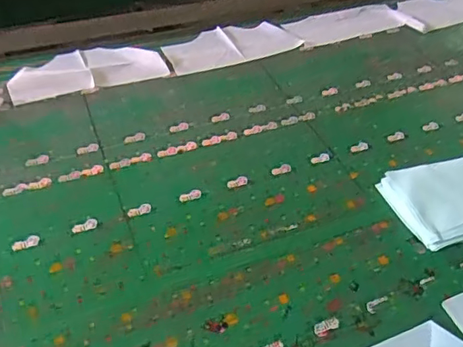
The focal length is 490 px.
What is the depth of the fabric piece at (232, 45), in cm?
101.4
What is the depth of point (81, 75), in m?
0.909
